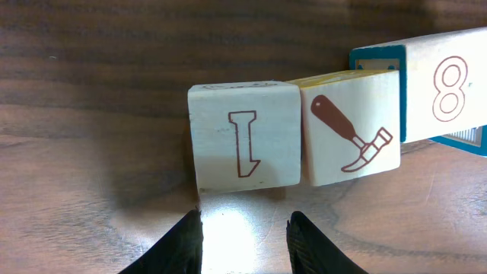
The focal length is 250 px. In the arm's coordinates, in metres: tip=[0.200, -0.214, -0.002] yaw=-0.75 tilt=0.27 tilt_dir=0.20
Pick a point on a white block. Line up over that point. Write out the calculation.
White block: pixel (440, 60)
Spot straight below the gripper: (238, 208)
Gap right in the image: about 0.055 m
Gap up in the image: about 0.061 m
Image right, in the arm's axes = (cos(yaw), sin(yaw)) = (cos(-0.75), sin(-0.75)) = (0.732, -0.682)
Image up, in the arm's axes = (-sin(yaw), cos(yaw)) = (0.682, 0.732)
Move = gap right * image right + gap up * image up = 0.055 * (0.732, -0.682) + 0.061 * (0.682, 0.732) = (0.082, 0.007) m
Target = tip + move = (0.200, -0.214) + (0.082, 0.007) = (0.282, -0.207) m
Distance to move = sqrt(0.082^2 + 0.007^2) = 0.082 m
Lined up before the move (within 0.02 m)? 0.082 >= 0.02, so no
